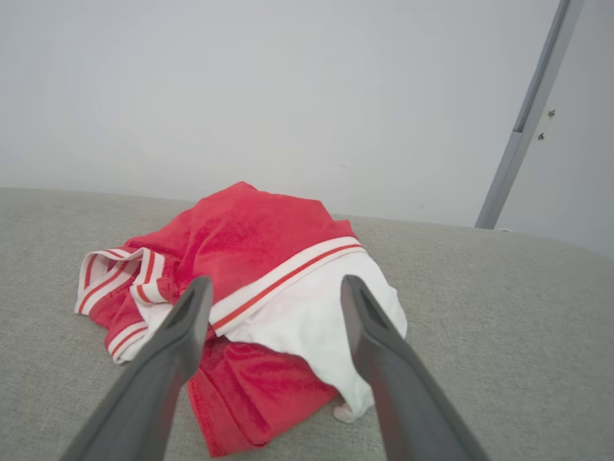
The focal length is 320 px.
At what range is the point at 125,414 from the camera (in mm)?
56

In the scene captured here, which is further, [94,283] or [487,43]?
[487,43]

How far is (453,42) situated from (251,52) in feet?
0.911

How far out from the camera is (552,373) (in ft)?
0.755

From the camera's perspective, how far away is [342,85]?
471 millimetres

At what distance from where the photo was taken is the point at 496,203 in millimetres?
594

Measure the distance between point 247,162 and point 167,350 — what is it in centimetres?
49.1

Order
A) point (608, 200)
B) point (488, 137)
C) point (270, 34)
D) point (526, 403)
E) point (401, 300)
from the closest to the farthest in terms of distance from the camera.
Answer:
point (526, 403)
point (401, 300)
point (270, 34)
point (488, 137)
point (608, 200)

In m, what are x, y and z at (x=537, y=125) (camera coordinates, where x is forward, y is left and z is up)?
(0.525, -0.355, 0.162)

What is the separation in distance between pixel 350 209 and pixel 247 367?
0.426 metres

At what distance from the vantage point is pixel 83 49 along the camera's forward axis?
446 mm

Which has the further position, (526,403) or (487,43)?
(487,43)

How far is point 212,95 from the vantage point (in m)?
0.481

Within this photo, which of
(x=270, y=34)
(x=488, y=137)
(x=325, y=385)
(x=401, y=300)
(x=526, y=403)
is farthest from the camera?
(x=488, y=137)

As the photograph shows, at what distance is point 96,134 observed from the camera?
52.0 cm

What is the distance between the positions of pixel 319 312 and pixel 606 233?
26.33 inches

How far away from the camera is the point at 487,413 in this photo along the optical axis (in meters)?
0.198

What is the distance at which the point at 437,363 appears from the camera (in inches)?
8.82

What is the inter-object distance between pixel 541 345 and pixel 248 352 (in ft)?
0.719

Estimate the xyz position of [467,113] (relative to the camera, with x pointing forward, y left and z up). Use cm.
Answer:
(48.8, -23.2, 17.1)

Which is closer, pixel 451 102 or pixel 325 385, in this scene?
pixel 325 385

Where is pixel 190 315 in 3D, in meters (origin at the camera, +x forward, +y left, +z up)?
(0.082, 0.031, -0.023)

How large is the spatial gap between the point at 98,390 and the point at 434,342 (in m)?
0.226
